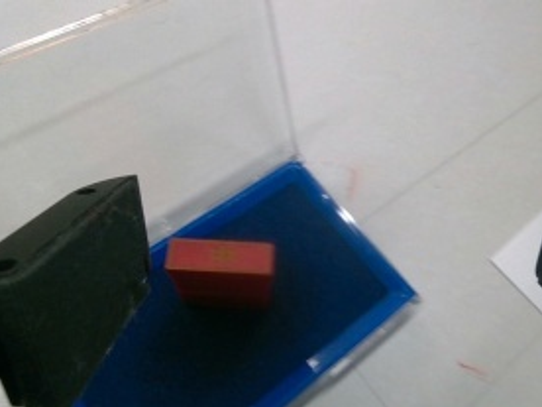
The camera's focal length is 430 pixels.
Seen from the camera, which is farther off, the open case at x=291, y=325 or the red block at x=220, y=272?
Answer:
The open case.
Tell me the width of the red block at x=220, y=272 in the real world. (in centimeters)
Answer:
Approximately 3.6cm.
